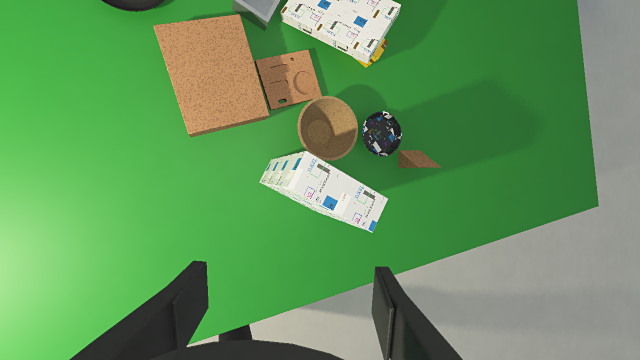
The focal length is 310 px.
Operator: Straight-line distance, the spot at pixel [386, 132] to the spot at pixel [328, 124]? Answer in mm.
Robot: 131 millimeters
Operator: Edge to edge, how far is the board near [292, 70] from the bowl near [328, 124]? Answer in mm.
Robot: 24 millimeters
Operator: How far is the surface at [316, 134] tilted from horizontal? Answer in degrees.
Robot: 0 deg
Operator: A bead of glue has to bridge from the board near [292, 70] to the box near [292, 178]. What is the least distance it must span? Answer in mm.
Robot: 90 millimeters
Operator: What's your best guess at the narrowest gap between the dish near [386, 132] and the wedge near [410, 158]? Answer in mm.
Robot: 16 millimeters
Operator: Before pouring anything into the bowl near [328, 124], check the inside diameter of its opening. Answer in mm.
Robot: 106 millimeters
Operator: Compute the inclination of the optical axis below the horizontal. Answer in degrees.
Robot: 71 deg
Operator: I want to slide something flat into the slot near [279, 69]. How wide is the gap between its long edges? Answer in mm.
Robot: 16 millimeters
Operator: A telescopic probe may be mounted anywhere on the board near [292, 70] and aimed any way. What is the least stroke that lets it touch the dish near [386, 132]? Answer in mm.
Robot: 100 millimeters
